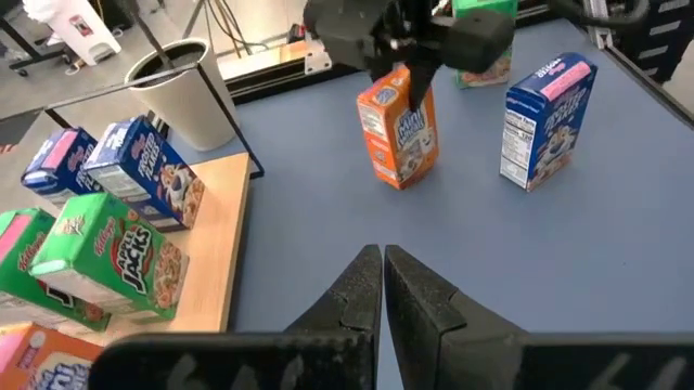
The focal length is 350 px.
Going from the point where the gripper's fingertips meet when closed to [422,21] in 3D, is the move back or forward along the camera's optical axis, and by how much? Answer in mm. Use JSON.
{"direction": "forward", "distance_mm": 178}

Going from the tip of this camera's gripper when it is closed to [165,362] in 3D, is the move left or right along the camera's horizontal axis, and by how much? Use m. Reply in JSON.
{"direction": "left", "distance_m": 0.029}

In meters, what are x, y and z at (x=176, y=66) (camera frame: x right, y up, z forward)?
(-0.260, 0.198, 0.523)

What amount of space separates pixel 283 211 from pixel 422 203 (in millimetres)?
177

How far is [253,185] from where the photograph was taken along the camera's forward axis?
19.73 inches

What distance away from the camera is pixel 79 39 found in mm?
2917

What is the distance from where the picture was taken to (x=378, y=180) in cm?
45.2

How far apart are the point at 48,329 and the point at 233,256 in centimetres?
16.8

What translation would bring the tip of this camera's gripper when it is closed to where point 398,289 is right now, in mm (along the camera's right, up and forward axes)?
(1, -2, -27)

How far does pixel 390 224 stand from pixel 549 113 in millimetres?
194

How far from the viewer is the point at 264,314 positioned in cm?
37.5

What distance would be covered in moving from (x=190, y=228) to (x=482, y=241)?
331mm

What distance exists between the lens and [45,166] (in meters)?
0.343

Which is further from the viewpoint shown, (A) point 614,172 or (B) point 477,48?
(A) point 614,172

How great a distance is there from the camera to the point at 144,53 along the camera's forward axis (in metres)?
2.985

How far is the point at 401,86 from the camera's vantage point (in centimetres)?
34.7

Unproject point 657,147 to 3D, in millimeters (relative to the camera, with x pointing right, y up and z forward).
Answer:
(340, 56, 384)

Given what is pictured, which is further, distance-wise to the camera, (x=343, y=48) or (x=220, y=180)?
(x=220, y=180)

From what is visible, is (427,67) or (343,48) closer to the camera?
(343,48)

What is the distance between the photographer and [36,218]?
0.307 m

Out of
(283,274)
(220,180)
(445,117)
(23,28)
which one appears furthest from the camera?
(23,28)

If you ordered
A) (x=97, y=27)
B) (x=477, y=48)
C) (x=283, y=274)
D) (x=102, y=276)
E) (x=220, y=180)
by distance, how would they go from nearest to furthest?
(x=477, y=48), (x=102, y=276), (x=283, y=274), (x=220, y=180), (x=97, y=27)

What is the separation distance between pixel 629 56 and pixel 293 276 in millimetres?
703

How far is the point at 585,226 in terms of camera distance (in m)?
0.350

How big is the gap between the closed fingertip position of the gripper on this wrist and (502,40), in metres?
0.230

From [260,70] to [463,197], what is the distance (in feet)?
1.525

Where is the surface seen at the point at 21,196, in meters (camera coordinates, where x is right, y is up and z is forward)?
(-1.994, 0.010, 2.109)
